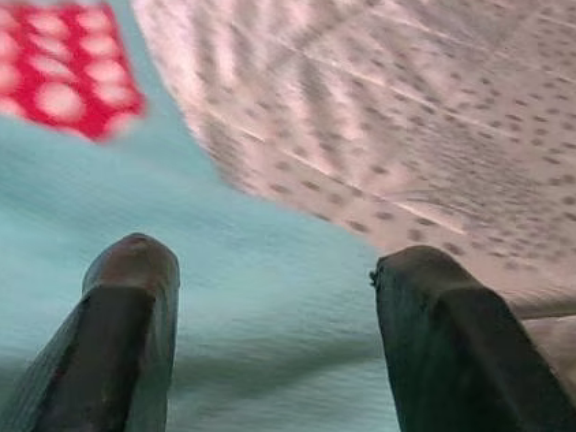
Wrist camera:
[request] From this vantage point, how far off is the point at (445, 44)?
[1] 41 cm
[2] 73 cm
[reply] [1]
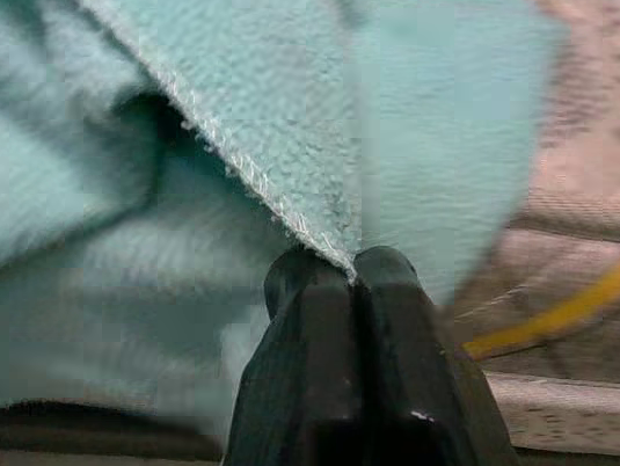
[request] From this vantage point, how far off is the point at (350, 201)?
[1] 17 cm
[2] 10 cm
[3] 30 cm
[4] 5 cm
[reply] [2]
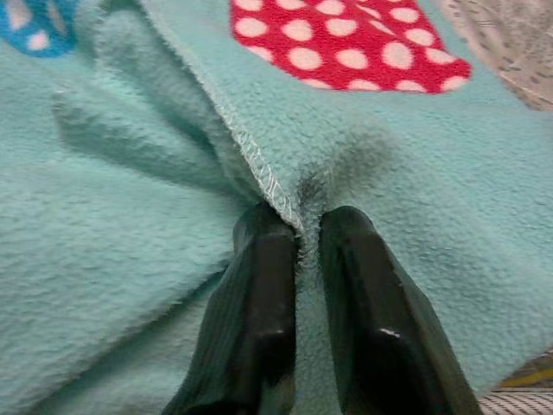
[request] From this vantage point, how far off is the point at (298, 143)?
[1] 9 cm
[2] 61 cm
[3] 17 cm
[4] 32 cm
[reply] [1]
